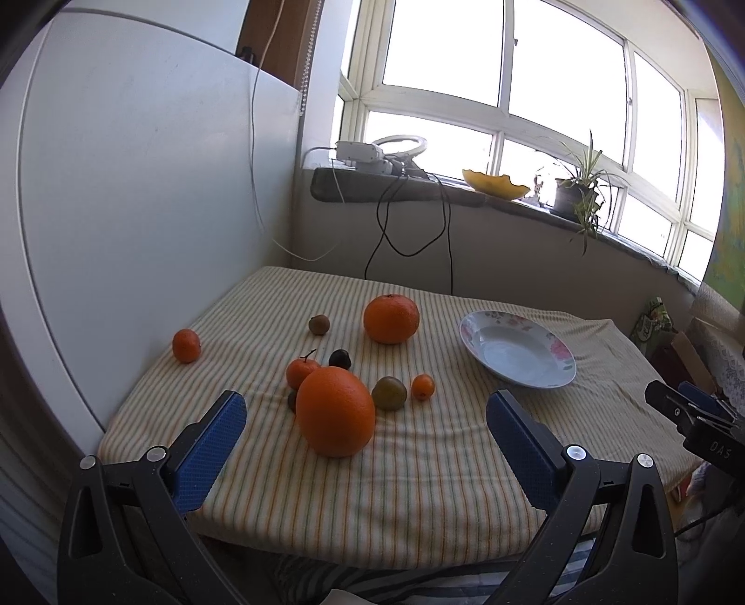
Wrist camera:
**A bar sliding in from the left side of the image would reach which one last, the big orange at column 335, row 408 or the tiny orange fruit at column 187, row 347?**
the big orange

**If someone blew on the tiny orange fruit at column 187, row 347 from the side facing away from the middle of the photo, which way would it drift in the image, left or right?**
right

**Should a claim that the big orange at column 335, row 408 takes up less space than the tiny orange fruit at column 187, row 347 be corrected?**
yes

